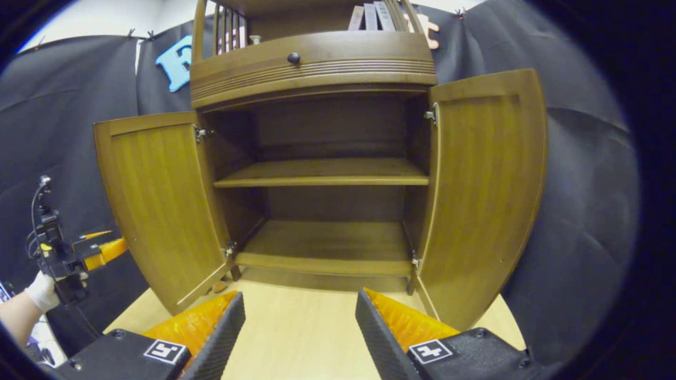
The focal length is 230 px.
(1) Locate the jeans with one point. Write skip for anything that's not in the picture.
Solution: skip
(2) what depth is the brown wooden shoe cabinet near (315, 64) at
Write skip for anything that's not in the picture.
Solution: 0.397 metres
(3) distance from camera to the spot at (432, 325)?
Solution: 0.090 metres
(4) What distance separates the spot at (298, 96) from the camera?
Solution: 0.438 metres
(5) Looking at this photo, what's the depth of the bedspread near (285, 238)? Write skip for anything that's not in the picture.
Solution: skip
